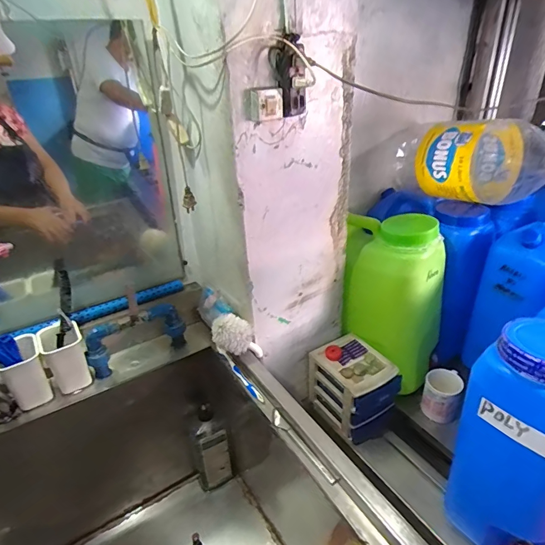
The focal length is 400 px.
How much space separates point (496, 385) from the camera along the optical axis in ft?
1.83

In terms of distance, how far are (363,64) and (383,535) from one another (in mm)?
933

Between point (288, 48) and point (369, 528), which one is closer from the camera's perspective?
point (369, 528)

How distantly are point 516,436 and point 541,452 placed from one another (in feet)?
0.10

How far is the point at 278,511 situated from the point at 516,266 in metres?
0.82

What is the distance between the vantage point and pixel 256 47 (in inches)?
23.20

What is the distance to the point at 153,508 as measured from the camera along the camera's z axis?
95.5 cm

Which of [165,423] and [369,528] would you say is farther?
[165,423]

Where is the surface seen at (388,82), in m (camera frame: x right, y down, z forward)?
(0.293, -0.478, 1.000)

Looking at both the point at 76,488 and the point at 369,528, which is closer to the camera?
the point at 369,528

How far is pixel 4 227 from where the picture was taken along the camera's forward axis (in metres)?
1.39

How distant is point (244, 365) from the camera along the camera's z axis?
0.81 metres

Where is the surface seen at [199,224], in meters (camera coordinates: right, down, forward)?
(-0.162, -0.106, 0.883)

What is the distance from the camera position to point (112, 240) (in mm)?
865

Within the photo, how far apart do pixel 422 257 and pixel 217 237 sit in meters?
0.43

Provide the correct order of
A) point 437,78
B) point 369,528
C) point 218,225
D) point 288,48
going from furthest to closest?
point 437,78
point 218,225
point 288,48
point 369,528

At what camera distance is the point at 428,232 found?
0.83 m

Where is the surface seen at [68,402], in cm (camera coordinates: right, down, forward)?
(-39.4, 25.0, 76.7)

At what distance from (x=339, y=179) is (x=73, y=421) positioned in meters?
0.71

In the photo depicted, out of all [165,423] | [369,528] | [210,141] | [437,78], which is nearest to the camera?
[369,528]

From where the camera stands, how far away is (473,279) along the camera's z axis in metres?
0.96

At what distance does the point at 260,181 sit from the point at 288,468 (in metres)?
0.76

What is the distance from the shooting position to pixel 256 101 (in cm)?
61.9
